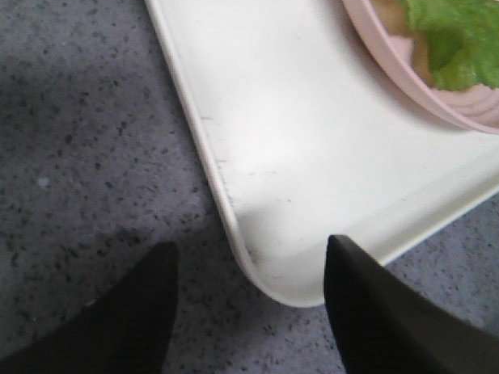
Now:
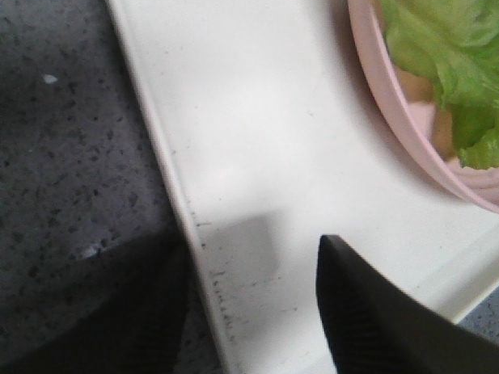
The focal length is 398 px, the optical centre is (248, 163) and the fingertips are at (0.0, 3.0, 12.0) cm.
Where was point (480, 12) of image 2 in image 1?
out of view
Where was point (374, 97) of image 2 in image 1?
[357, 33]
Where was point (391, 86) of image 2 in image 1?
[371, 21]
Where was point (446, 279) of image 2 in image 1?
[434, 195]
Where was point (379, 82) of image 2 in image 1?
[361, 19]
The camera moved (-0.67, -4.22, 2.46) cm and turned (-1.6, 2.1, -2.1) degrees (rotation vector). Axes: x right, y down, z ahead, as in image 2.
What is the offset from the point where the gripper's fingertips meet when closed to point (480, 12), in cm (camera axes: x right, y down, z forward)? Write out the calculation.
Same point in image 1: out of view, so can't triangulate
Depth ≈ 16.9 cm
Right of the camera = (x - centre x) * depth / focal length = (480 - 248) * 16.9 / 398 = 9.9 cm
Down from the camera = (y - centre y) * depth / focal length = (12 - 163) * 16.9 / 398 = -6.4 cm
Offset = (right, down, depth) - fingertips = (9.9, -6.4, 16.9) - (0.0, 3.0, 12.0) = (9.9, -9.4, 4.9) cm
Between the fingers? no
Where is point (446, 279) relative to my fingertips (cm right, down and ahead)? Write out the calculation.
Same point in image 1: (434, 195)
Lens distortion: small
Without the rotation = (434, 195) rotated by (1.6, -2.1, 2.1) degrees = (415, 190)
Parallax in y = 190 - 279 = -89 px
Pixels from centre = 190 - 163 = 27 px
Depth = (focal length * move down - pixels from centre * move ahead) / parallax = (398 * (-4.22) - 27 * 2.46) / (-89) = (-1679.56 - 66.42) / (-89) = -1745.98 / (-89) = 19.6 cm
Right of the camera = (x - centre x) * depth / focal length = (446 - 248) * 19.6 / 398 = 9.8 cm
Down from the camera = (y - centre y) * depth / focal length = (279 - 163) * 19.6 / 398 = 5.7 cm
Offset = (right, down, depth) - fingertips = (9.8, 5.7, 19.6) - (0.0, 3.0, 12.0) = (9.8, 2.7, 7.6) cm
Between the fingers? no
